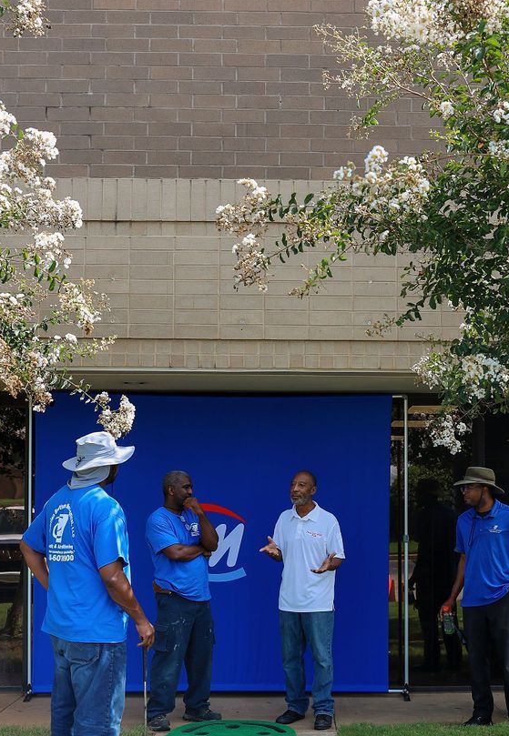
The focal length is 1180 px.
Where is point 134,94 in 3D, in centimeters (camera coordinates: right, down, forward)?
(-94, -215, 952)

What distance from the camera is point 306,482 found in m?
8.77

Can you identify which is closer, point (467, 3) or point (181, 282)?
point (467, 3)

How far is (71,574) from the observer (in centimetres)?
603

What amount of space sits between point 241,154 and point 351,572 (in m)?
3.54

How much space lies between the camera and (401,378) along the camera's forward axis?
9.42 metres

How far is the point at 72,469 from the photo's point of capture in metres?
6.23

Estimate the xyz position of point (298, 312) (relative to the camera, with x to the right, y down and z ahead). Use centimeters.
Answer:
(34, -43, 918)

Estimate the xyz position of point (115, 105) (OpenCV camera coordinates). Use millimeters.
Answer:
(-1094, -2057, 9530)

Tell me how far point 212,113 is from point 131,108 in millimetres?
640

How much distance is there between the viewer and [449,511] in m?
10.0

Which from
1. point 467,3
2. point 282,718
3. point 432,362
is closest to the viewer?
point 467,3

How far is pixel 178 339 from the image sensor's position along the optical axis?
30.1 ft

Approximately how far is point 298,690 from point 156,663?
3.61 ft

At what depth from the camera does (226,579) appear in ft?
32.2

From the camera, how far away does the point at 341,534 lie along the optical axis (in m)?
9.26

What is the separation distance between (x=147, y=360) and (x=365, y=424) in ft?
6.63

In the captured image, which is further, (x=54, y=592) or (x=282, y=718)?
(x=282, y=718)

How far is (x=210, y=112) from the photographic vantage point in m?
9.50

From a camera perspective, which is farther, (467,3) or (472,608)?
(472,608)

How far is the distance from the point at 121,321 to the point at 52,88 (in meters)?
1.97

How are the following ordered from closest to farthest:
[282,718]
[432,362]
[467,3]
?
[467,3] < [432,362] < [282,718]

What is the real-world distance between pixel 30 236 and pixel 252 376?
2029 mm
